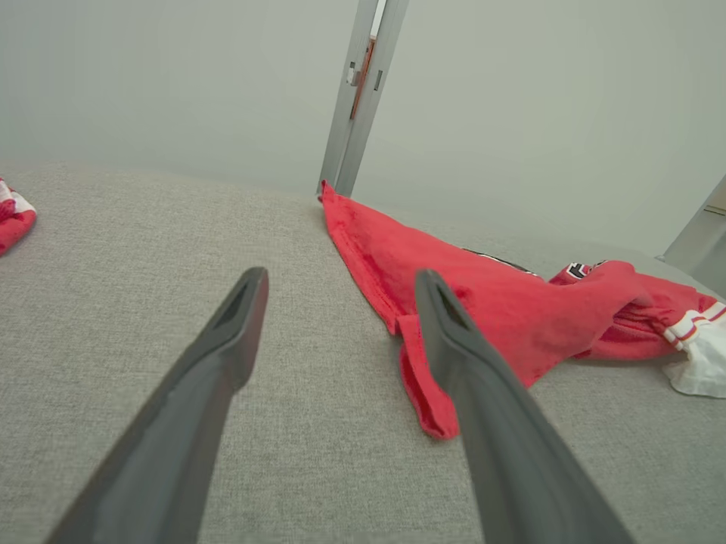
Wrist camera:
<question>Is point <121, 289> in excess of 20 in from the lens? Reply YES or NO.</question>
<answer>NO</answer>
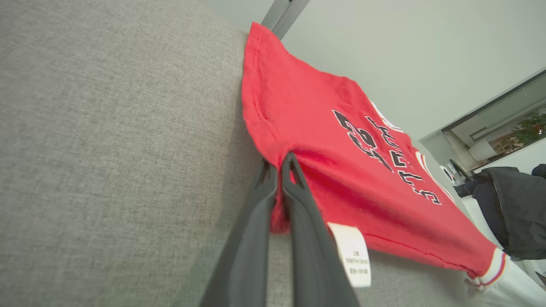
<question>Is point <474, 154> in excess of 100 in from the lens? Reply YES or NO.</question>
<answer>YES</answer>
